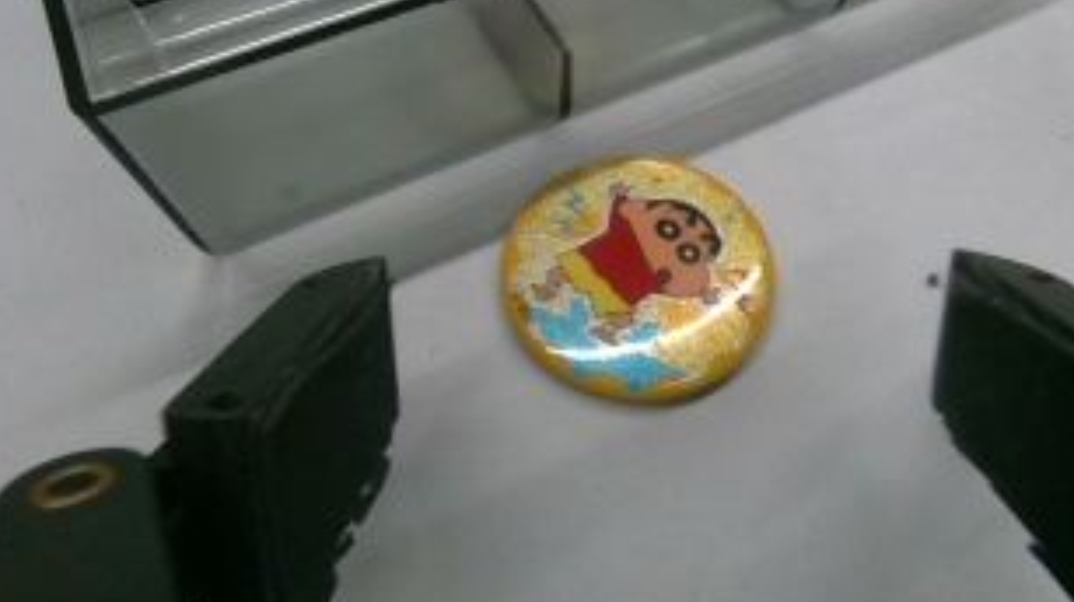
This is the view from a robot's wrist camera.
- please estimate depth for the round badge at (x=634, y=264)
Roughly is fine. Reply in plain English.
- The distance from the camera to the round badge at (x=634, y=264) is 5 inches.
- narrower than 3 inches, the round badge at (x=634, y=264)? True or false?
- True
